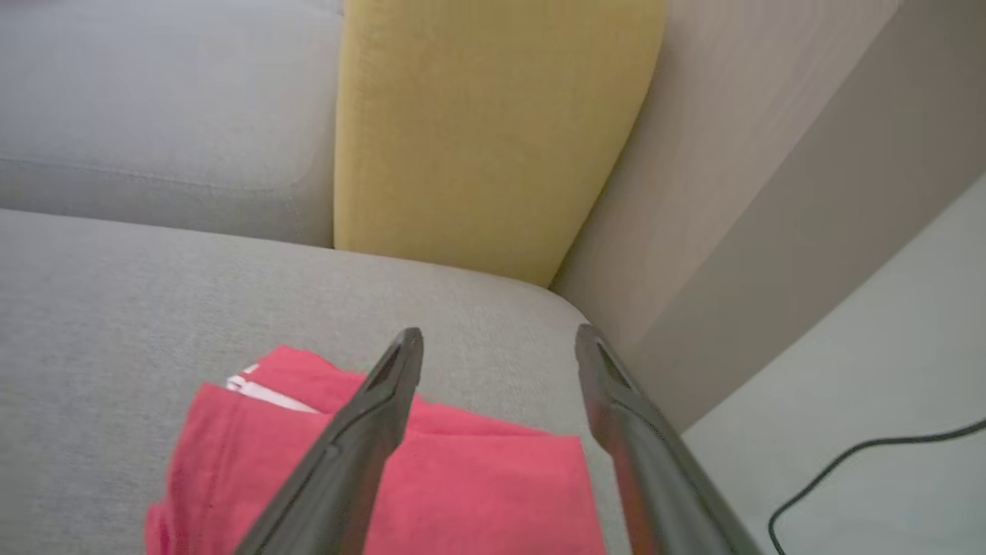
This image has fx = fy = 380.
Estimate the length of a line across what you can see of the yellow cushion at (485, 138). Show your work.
Real span ≈ 29.8 cm
Endpoints: (337, 133), (623, 143)
Span in the image = √((623 - 337)² + (143 - 133)²) = 286 px
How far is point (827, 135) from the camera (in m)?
0.263
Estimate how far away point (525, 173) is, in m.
0.396
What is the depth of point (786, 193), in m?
0.291
